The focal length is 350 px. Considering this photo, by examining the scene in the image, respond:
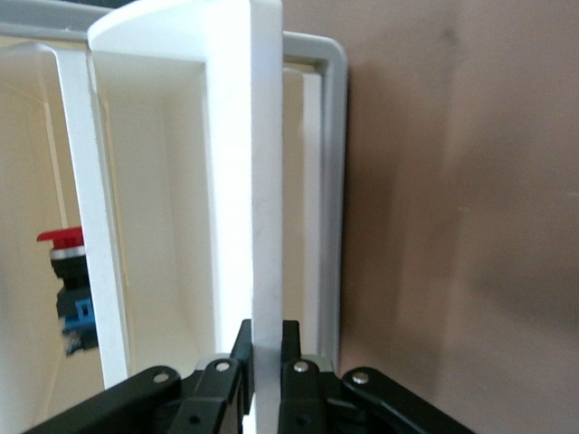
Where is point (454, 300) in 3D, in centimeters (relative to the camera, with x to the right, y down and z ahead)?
(7.9, 3.9, 17.0)

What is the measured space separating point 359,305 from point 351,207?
0.224 ft

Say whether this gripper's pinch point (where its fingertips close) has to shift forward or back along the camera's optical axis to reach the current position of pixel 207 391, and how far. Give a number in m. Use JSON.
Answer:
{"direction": "back", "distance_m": 0.060}

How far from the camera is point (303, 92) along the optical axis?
0.744ft

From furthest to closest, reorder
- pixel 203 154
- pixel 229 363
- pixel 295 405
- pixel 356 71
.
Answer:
pixel 356 71 → pixel 203 154 → pixel 229 363 → pixel 295 405

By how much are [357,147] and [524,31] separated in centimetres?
11.1

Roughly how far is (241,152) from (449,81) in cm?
10.4

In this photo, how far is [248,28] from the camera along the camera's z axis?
96 millimetres

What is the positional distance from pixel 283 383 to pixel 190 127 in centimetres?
16.0

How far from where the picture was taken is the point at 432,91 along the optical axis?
17.2 centimetres

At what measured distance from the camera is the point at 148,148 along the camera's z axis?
239 mm

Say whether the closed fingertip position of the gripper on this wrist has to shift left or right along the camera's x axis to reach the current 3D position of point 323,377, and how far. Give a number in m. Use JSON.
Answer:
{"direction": "right", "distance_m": 0.021}

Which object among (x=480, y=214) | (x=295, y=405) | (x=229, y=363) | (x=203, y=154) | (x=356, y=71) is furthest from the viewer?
(x=356, y=71)

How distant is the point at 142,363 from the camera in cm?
25.9

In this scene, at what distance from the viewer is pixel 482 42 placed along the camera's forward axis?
0.483 ft

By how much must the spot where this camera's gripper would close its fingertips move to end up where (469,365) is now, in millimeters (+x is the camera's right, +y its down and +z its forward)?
(95, 7, 1)

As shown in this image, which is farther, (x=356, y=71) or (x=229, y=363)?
(x=356, y=71)

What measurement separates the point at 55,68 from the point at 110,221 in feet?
0.28

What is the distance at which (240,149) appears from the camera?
0.558 feet

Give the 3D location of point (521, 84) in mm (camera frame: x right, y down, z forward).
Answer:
(89, -53, 134)

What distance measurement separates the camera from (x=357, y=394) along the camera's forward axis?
0.10 meters

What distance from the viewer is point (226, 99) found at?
0.553 ft

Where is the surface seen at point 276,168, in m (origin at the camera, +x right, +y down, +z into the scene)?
(-0.005, -0.016, 0.108)

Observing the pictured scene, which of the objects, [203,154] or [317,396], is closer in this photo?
[317,396]

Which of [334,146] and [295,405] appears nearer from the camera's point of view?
[295,405]

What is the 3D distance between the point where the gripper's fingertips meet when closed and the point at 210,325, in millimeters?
92

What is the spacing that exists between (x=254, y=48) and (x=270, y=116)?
0.061 feet
